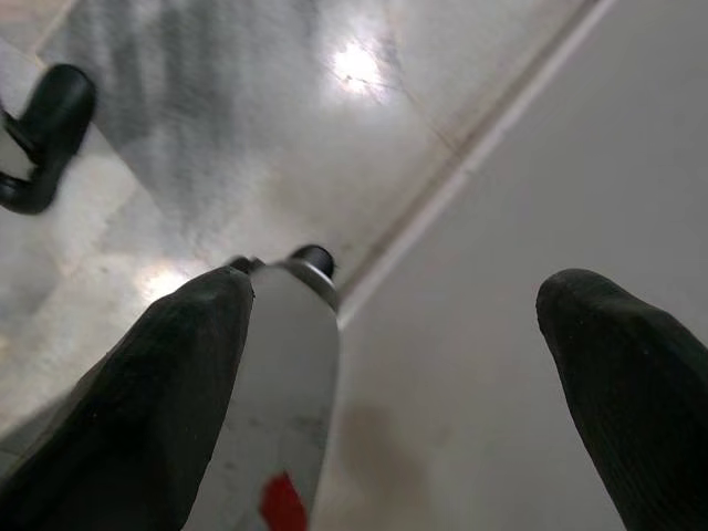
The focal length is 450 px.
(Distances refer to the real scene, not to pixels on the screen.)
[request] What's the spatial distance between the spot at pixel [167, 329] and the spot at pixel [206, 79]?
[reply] 0.600m
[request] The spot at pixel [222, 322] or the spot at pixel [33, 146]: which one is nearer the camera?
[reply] The spot at pixel [222, 322]
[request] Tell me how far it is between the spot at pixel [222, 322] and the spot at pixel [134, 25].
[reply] 0.639m
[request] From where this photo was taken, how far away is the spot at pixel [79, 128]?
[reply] 0.577m
